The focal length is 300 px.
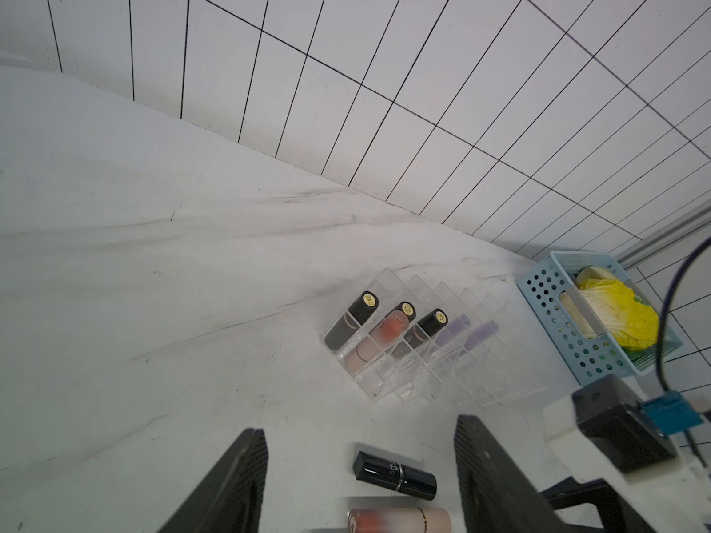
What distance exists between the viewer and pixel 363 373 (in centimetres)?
30.4

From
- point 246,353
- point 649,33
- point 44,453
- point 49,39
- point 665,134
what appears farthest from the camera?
point 665,134

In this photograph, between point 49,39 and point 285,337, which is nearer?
point 285,337

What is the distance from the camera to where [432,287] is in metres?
0.45

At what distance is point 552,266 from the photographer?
1.710 feet

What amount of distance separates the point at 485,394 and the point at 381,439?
16.8cm

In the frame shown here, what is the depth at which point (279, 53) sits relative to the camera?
0.37 m

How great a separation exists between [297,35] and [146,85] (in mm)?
207

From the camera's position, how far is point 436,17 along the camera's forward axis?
36.1cm

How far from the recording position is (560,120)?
0.47m

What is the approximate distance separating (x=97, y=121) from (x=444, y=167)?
474mm

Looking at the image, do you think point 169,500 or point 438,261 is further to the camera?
point 438,261

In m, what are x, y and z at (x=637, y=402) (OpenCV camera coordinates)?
(0.145, 0.066, 0.160)

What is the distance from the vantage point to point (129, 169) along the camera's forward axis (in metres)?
0.31

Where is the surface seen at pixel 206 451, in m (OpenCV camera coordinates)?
(-0.110, 0.128, 0.216)

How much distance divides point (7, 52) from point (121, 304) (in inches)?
12.90

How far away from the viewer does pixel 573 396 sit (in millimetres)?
175
